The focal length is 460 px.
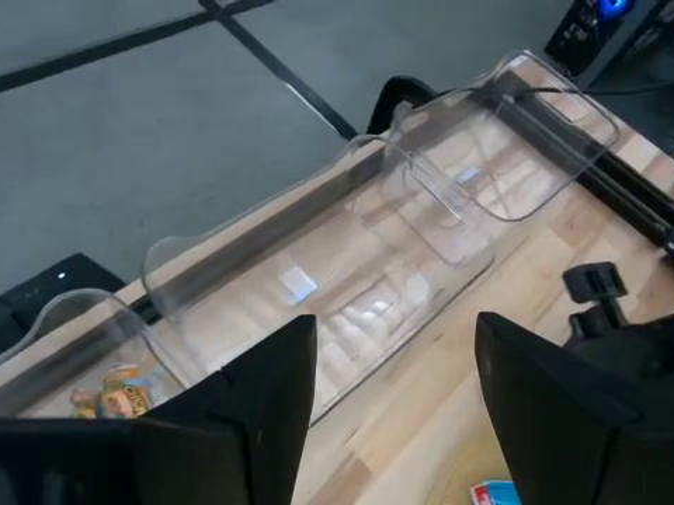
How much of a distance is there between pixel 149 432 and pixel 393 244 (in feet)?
1.533

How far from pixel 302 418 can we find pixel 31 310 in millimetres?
787

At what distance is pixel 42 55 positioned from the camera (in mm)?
1660

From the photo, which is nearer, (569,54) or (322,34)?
(322,34)

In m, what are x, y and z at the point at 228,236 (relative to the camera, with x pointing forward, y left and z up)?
(0.447, 0.105, 0.016)

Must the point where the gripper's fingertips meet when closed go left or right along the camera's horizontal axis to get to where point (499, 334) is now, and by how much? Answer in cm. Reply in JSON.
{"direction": "right", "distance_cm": 1.7}

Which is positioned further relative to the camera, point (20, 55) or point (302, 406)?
point (20, 55)

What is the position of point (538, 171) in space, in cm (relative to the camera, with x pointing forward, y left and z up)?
(60.7, -27.5, 11.0)

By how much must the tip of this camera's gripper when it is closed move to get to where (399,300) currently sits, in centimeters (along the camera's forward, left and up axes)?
(35.5, -4.9, -2.9)

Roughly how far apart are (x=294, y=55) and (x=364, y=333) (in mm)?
1771

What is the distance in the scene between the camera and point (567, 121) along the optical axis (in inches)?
25.50

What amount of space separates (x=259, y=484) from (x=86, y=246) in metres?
1.447

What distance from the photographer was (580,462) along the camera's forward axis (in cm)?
6.3

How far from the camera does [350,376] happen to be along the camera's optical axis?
1.354 feet

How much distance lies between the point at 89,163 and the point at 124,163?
4.02 inches

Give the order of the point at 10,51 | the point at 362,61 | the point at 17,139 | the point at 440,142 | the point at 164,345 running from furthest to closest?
the point at 362,61, the point at 10,51, the point at 17,139, the point at 440,142, the point at 164,345

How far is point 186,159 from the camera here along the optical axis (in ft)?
5.092

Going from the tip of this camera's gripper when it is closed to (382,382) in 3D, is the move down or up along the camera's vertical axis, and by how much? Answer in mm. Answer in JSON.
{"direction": "down", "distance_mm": 99}

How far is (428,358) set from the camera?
43.7 cm

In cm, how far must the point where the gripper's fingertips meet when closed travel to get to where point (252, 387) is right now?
4.9

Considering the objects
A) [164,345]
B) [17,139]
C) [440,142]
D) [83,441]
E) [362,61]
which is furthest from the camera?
[362,61]

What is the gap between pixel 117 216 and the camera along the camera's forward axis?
1395mm

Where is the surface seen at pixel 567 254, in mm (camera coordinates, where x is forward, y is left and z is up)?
(539, -282, -3)

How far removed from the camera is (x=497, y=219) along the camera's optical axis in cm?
54.8

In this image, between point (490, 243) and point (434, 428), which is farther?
point (490, 243)

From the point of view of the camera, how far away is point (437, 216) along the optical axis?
0.531m

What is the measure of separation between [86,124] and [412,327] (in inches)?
59.27
